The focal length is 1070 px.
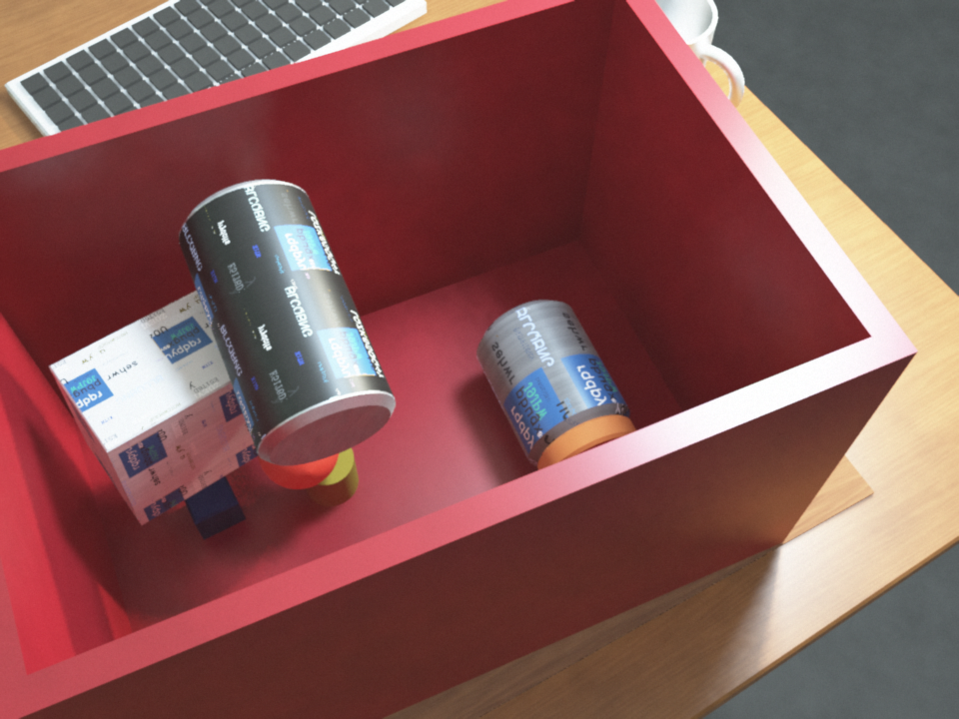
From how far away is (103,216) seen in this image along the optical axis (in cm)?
53.9

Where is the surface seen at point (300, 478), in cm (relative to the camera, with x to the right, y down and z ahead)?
(-9.8, 6.5, 58.4)

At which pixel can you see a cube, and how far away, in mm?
(215, 508), 610 mm

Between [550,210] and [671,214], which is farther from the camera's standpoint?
[550,210]

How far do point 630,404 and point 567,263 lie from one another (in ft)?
0.379

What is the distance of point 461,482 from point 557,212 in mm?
191

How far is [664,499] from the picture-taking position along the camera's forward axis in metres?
0.469

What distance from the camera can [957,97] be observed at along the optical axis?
2.027 meters

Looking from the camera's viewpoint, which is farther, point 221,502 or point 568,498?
point 221,502

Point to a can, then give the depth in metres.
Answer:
[285,323], 0.468 metres

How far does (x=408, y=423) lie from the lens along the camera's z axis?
0.669m

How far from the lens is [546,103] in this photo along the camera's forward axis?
0.610 m

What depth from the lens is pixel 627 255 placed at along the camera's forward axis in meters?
0.670

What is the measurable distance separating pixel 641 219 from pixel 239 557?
12.13 inches

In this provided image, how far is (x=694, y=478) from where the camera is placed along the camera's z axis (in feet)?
1.516

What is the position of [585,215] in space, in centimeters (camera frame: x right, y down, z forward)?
(7.1, -9.6, 71.5)

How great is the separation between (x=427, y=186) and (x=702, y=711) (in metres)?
0.335

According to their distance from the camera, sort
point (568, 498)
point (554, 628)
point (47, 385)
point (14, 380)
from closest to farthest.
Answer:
point (568, 498) → point (14, 380) → point (554, 628) → point (47, 385)

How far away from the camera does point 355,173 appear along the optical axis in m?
0.591
